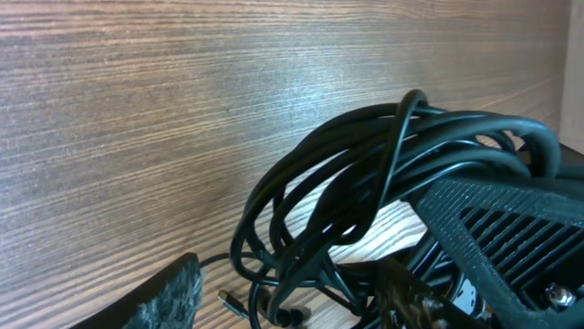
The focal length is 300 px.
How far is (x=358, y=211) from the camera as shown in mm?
100

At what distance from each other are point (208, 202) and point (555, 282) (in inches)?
7.28

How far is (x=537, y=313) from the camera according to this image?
10.1cm

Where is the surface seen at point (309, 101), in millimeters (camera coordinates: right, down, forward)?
(14, -53, 247)

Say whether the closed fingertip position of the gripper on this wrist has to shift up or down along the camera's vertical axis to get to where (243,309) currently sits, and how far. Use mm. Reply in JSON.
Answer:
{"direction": "down", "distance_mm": 81}

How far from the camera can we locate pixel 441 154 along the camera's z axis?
0.092m

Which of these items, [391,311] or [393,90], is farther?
[393,90]

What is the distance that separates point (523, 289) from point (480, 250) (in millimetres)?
22

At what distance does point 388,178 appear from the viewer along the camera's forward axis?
90 millimetres

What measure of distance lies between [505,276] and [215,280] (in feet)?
0.601

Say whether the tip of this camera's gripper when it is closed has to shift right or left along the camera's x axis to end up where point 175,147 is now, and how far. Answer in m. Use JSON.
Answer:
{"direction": "left", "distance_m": 0.075}

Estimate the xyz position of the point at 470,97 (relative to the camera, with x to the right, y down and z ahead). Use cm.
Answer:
(24.1, -9.2, 39.8)

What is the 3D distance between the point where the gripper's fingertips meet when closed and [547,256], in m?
0.084

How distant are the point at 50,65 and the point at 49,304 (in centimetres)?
13.1

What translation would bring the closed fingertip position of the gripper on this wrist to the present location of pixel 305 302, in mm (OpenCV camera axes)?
(13, 94, 180)

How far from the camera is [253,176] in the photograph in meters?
0.226

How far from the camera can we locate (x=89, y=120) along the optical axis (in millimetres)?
163

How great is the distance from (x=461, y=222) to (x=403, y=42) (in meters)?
0.262

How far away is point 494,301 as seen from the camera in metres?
0.104

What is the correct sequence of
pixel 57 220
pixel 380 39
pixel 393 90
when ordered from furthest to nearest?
pixel 393 90
pixel 380 39
pixel 57 220

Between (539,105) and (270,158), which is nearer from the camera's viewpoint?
(270,158)

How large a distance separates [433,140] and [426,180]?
1.3 centimetres

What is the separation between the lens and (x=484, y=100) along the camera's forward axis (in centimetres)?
42.1

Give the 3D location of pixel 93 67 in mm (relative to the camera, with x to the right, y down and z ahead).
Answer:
(-109, -54, 161)

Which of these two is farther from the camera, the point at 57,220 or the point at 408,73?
the point at 408,73

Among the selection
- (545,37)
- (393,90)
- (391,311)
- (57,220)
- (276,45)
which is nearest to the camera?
(391,311)

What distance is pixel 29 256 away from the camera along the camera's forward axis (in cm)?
15.7
